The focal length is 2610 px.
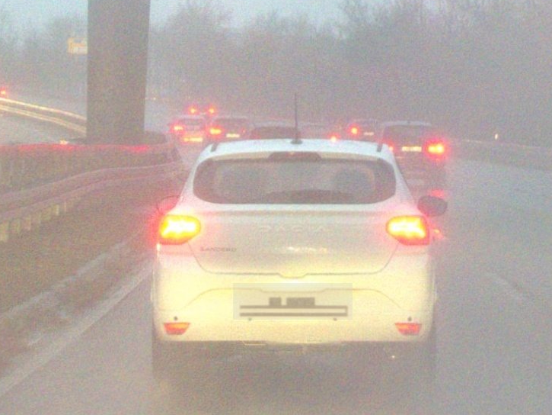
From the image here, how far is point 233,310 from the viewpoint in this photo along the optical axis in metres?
14.5

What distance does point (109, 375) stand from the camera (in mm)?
14543

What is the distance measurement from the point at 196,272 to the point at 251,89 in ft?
3.47

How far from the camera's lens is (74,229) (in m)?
14.5

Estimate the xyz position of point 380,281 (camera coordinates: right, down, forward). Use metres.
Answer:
(0.58, 0.41, 14.54)

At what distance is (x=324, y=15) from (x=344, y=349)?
1842 mm

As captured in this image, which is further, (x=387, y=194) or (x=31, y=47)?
(x=387, y=194)

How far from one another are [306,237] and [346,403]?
950 mm

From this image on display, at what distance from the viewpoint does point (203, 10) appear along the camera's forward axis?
47.4 feet

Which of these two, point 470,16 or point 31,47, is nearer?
point 31,47

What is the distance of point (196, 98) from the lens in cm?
1466

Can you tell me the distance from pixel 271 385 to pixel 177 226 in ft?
3.35

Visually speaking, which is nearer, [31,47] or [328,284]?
[31,47]

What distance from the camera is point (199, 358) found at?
14550 mm

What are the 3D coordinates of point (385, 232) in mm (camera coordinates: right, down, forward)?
(613, 136, 14586)

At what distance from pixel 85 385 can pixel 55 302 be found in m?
0.49

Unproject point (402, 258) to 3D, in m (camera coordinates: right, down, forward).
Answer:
(0.70, 0.28, 14.54)

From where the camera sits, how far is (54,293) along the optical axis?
1463 cm

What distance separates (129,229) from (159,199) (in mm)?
236

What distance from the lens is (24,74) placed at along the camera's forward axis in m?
12.7

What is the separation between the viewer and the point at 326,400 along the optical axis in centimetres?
1452
